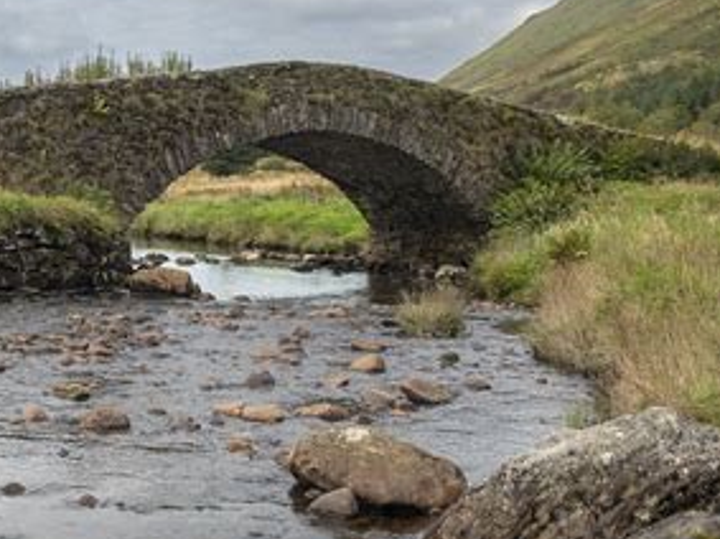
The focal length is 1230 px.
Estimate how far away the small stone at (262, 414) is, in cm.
910.2
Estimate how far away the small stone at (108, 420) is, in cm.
859.4
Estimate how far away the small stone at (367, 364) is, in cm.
1167.2
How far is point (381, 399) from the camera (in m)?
9.85
